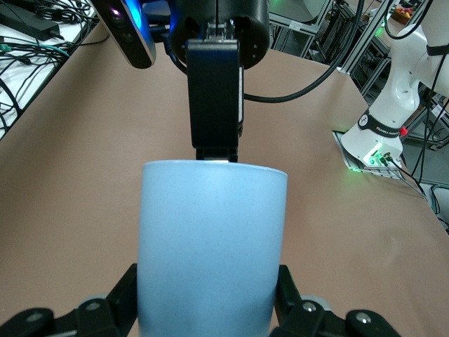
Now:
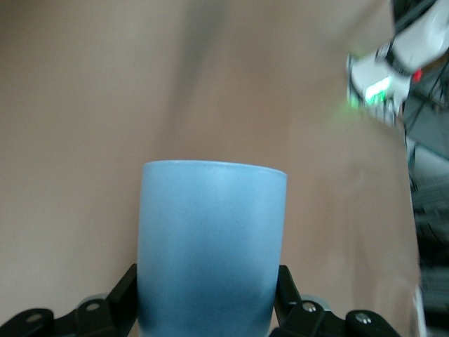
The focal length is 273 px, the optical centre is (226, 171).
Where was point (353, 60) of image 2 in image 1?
[339, 132]
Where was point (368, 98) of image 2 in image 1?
[367, 160]
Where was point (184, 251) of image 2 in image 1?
moved
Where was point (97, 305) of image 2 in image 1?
on the gripper
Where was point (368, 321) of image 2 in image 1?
on the gripper
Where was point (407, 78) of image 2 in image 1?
[396, 137]
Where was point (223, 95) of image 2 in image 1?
hidden
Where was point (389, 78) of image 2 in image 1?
[379, 141]
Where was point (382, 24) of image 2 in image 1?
[352, 96]
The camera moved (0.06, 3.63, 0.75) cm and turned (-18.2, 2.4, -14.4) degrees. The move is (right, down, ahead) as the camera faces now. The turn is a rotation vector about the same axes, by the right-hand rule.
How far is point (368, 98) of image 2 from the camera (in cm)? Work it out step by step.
Same point in image 1: (367, 160)
Lens distortion: small
With the camera's turn undone = (367, 160) rotated by (18.2, -2.4, 14.4) degrees = (368, 107)
Disparity in y = 107 − 98 = 9 px, too small to triangulate
Estimated depth ≈ 86.4 cm
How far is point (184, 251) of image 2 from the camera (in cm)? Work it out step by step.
Same point in image 1: it moved, so can't triangulate
Estimated depth ≈ 10.8 cm
